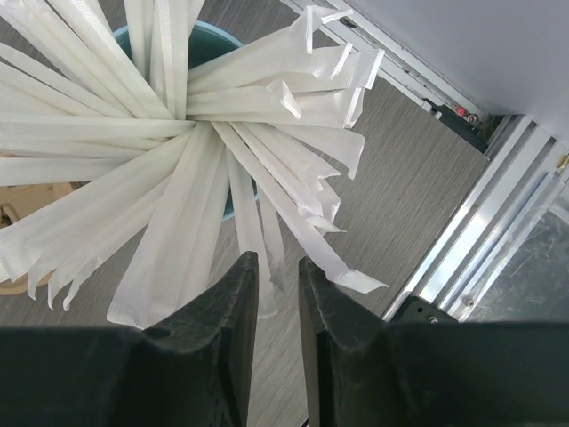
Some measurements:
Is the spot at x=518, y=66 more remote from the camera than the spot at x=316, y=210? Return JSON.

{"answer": true}

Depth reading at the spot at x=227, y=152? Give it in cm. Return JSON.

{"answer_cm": 19.2}

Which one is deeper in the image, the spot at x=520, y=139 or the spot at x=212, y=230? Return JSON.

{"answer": "spot at x=520, y=139"}

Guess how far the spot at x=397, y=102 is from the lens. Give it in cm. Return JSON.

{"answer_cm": 36.5}

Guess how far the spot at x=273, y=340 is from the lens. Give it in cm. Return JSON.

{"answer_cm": 40.5}

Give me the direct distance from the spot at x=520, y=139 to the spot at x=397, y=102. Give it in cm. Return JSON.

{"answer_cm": 14.1}

